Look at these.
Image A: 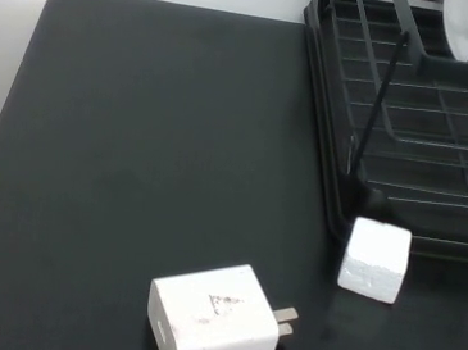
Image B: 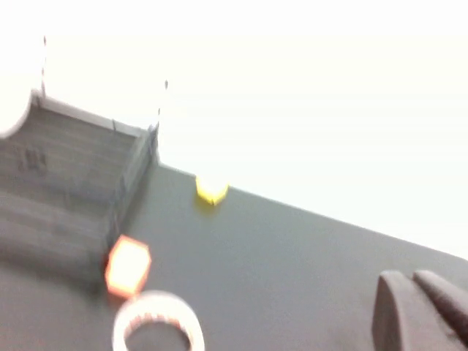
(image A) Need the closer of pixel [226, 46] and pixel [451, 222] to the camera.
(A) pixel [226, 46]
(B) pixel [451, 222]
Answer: (B) pixel [451, 222]
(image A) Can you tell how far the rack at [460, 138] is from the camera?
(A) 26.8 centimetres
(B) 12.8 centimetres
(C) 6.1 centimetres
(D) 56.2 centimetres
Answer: (D) 56.2 centimetres
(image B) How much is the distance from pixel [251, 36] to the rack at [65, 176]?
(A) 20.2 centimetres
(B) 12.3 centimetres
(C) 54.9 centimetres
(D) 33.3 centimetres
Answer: (D) 33.3 centimetres
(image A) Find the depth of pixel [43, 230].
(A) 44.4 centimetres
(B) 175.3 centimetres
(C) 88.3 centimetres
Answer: (A) 44.4 centimetres
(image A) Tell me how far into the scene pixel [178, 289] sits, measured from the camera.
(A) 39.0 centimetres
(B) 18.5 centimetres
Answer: (A) 39.0 centimetres
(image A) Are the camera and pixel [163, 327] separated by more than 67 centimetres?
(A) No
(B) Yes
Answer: (A) No
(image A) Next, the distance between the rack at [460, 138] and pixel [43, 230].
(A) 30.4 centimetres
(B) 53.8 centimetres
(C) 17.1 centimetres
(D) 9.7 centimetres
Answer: (A) 30.4 centimetres
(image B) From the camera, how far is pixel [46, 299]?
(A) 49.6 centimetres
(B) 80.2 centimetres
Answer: (A) 49.6 centimetres
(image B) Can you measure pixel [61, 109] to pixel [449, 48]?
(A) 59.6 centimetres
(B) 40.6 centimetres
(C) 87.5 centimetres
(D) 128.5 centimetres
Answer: (A) 59.6 centimetres
